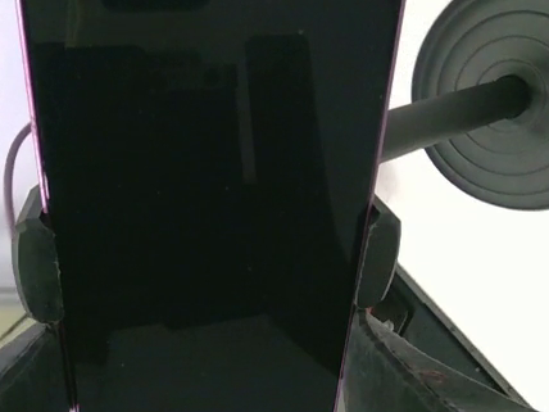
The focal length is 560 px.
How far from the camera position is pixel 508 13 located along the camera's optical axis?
41.7 cm

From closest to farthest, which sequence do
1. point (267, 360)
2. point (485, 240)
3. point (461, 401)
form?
point (461, 401) < point (267, 360) < point (485, 240)

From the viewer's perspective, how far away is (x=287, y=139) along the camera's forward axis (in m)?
0.114

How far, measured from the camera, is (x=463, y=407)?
3.38 inches

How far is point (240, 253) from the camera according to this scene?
12.1cm

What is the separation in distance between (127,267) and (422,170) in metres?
0.562

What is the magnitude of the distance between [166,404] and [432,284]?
20.45 inches

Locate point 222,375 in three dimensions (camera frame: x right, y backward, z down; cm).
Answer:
(-1.3, -13.3, 4.2)

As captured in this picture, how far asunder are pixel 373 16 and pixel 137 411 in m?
0.104

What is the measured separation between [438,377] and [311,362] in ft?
0.146

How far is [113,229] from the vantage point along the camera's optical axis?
113mm

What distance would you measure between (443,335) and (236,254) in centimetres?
51.9

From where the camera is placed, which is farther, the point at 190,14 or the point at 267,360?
the point at 267,360

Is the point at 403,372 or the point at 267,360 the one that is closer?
the point at 403,372

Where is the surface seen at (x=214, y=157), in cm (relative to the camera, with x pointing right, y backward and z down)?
(-1.2, -11.2, -1.0)

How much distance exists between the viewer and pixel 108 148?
0.106 metres

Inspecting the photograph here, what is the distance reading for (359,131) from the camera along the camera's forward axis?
0.117m

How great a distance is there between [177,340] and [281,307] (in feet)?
0.084

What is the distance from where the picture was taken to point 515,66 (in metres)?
0.415

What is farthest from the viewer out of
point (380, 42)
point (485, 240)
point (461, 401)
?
point (485, 240)

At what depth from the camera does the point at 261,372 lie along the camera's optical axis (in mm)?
136

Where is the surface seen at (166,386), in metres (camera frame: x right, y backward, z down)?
(-0.027, -0.131, 0.044)

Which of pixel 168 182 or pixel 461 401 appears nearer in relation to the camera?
pixel 461 401
